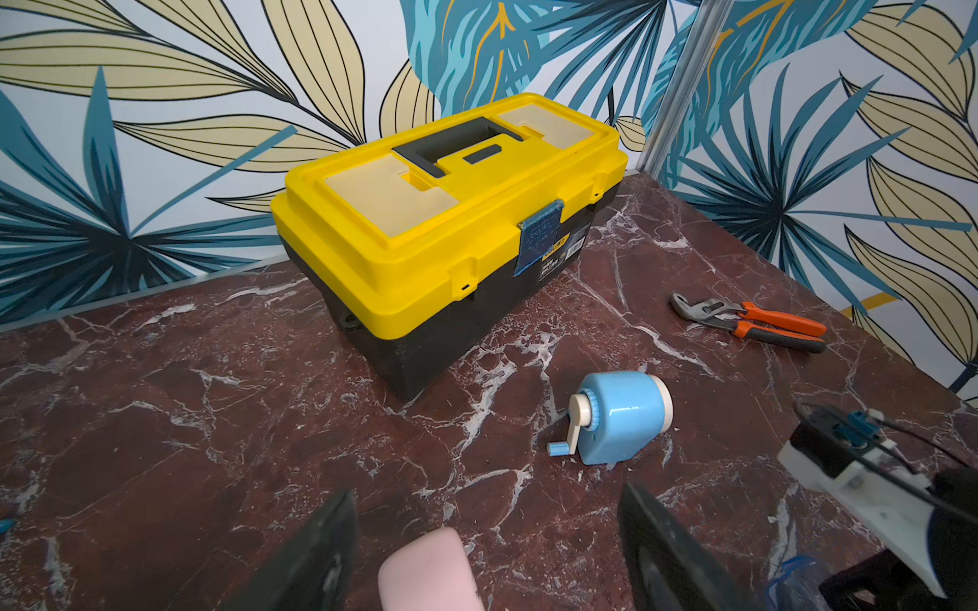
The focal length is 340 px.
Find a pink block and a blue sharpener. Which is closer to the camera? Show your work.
Pink block: pixel (426, 580), depth ≈ 20.5 cm
Blue sharpener: pixel (619, 401), depth ≈ 28.5 cm
Compare the depths: 20.5 < 28.5
Closer to the camera: pink block
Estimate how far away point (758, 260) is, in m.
0.573
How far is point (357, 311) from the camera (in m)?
0.246
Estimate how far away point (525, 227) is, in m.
0.305
